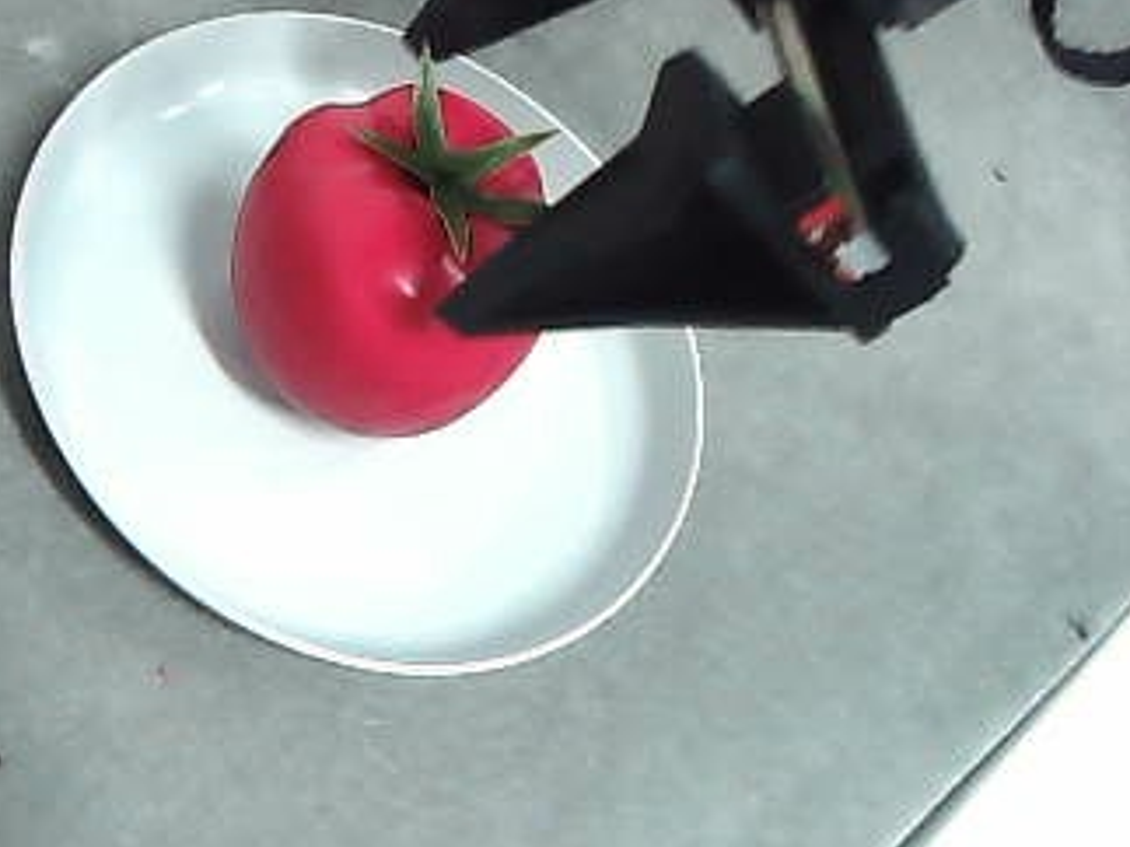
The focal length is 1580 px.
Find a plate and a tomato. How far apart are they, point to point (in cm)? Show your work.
Plate: pixel (467, 547), depth ≈ 40.4 cm
Tomato: pixel (383, 197), depth ≈ 35.4 cm
Gap in the image plane ≈ 8.1 cm
Depth gap = 40.4 - 35.4 = 5.0 cm
Straight-line distance = √(gap in the image plane² + depth gap²) = √(8.1² + 5.0²) = 9.5 cm
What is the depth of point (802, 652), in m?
0.436
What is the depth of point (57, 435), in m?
0.363
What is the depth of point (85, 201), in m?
0.398
